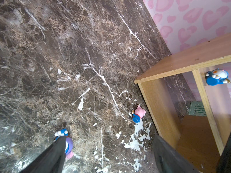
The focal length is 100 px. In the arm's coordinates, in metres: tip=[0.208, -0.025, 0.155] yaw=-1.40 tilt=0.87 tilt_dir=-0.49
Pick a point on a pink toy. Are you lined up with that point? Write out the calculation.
Pink toy: pixel (138, 111)
Spot straight below the gripper: (70, 121)
Offset right in the image ~ 0.195 m
Offset up in the image ~ 0.012 m
Image right, in the arm's axes = (cos(yaw), sin(yaw)) = (cos(-1.40), sin(-1.40)) = (0.170, -0.985)
Image up, in the arm's axes = (-sin(yaw), cos(yaw)) = (0.985, 0.170)
Move = offset right * image right + offset up * image up = 0.195 * (0.170, -0.985) + 0.012 * (0.985, 0.170) = (0.045, -0.190) m
Goal = tip + move = (0.208, -0.025) + (0.045, -0.190) = (0.253, -0.215) m
Distance to move = sqrt(0.045**2 + (-0.190)**2) = 0.195 m
Lined up (within 0.02 m)? 0.195 >= 0.02, so no
